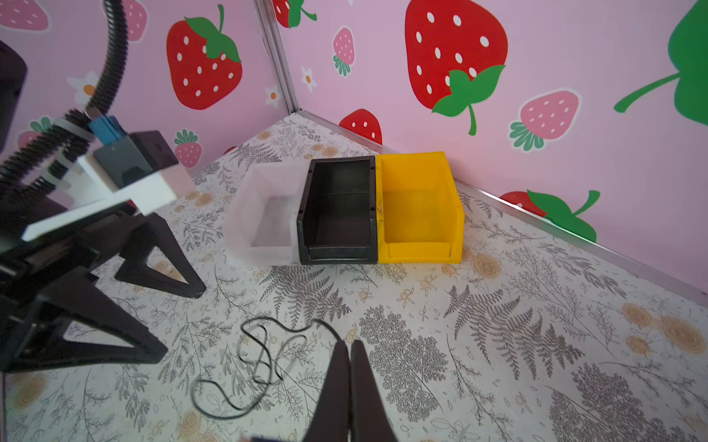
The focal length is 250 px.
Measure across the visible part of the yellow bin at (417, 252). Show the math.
Real size ≈ 18.3 cm
Edges: (419, 153), (421, 262)
Size in pixels = sqrt((421 - 419)^2 + (262 - 153)^2) = 109 px
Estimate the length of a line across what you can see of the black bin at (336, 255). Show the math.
Real size ≈ 18.3 cm
Edges: (335, 158), (337, 263)
Size in pixels = sqrt((337 - 335)^2 + (263 - 158)^2) = 105 px
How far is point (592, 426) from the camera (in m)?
0.259
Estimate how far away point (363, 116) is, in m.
0.623
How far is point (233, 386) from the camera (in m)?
0.321
